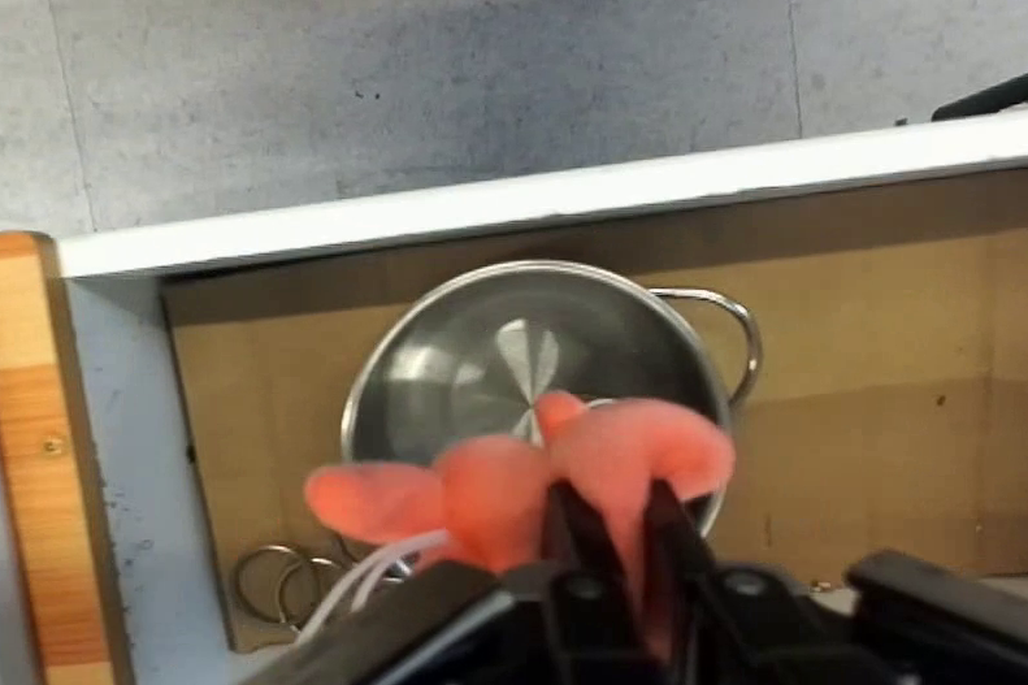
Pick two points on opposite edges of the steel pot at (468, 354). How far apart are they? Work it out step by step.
Actual span ≈ 13.8 cm
Edge pixels: (359, 375), (756, 329)
Apparent span = √((756 - 359)² + (375 - 329)²) = 400 px
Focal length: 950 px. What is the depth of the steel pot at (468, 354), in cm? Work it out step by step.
Depth = focal length · actual span / apparent span = 950 · 13.8 / 400 = 32.8 cm
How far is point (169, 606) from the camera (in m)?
0.325
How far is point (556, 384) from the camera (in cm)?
30.9
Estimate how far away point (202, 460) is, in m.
0.357
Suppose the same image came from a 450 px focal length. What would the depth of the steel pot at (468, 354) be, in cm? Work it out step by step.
Depth = focal length · actual span / apparent span = 450 · 13.8 / 400 = 15.5 cm
